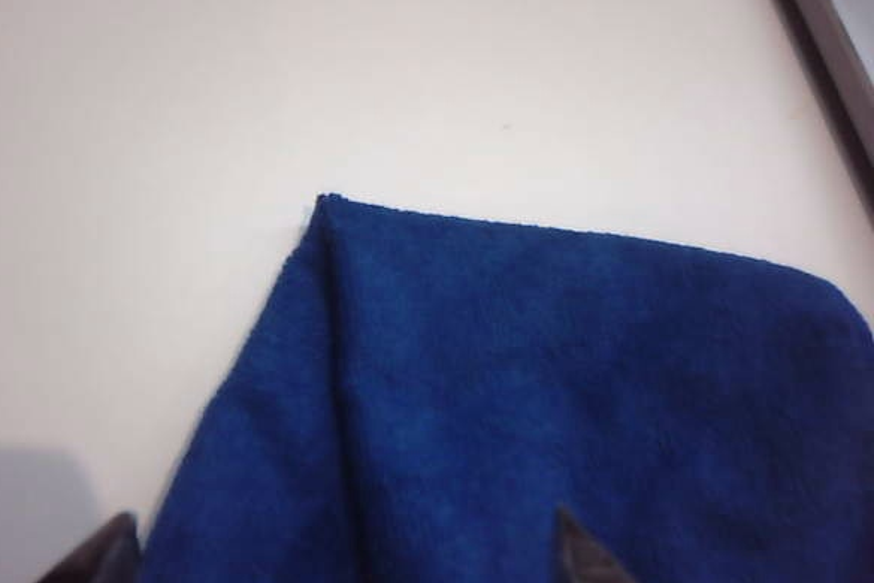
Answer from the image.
Prompt: How far from the tips of my gripper is the blue rag in millimetres?
Response: roughly 97 millimeters

